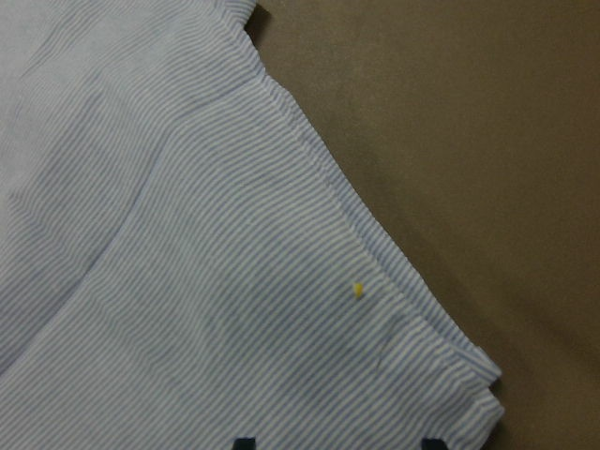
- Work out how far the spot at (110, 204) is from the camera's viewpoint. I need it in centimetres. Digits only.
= 19.2
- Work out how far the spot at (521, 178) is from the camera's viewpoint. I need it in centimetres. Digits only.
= 17.2
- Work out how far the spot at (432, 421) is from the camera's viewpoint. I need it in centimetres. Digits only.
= 14.8
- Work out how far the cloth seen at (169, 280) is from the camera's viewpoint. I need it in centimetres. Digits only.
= 17.7
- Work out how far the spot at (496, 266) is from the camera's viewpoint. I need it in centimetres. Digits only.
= 16.6
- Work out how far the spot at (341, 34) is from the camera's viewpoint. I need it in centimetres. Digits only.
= 20.9
